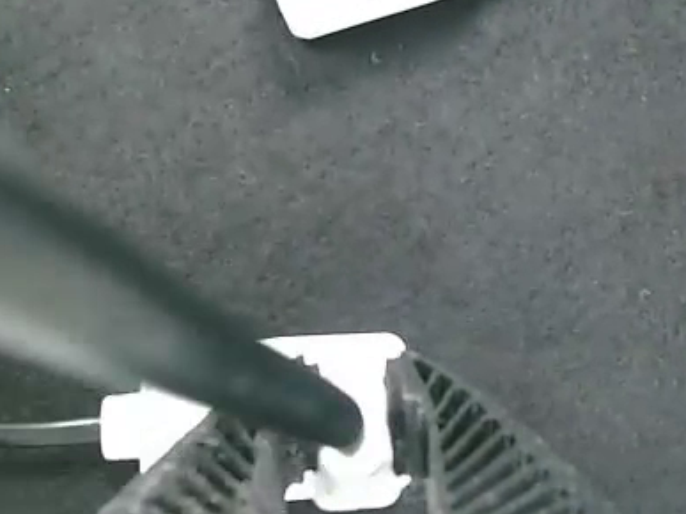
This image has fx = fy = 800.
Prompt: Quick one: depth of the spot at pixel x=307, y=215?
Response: 17.0 cm

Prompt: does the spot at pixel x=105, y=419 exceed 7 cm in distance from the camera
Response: yes

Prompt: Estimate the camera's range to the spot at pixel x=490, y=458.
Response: 10.1 cm

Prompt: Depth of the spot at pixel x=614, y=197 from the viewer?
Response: 17.5 cm

